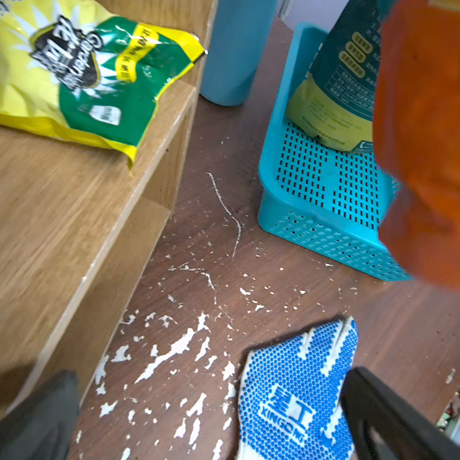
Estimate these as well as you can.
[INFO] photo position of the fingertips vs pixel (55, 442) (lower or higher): higher
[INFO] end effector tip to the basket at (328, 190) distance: 388 millimetres
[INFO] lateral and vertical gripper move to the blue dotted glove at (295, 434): right: 83 millimetres and down: 191 millimetres
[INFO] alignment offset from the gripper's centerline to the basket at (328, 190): right: 185 millimetres and down: 59 millimetres
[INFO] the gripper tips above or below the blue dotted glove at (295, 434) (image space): above
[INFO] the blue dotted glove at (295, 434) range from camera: 258 millimetres
